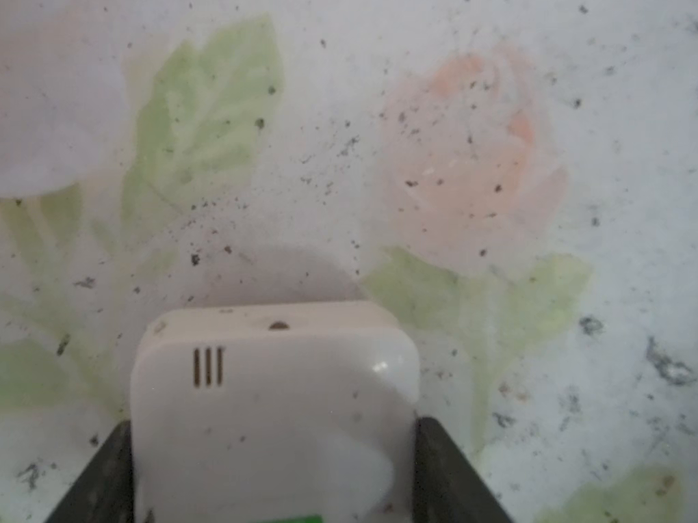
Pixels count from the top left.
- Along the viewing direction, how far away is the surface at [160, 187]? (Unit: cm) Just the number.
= 10
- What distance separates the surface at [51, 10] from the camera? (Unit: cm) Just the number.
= 9
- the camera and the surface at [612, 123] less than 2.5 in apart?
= No.
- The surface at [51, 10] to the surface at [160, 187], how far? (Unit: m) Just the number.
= 0.04
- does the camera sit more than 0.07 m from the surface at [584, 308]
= Yes.
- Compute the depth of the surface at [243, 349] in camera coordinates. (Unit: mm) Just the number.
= 84
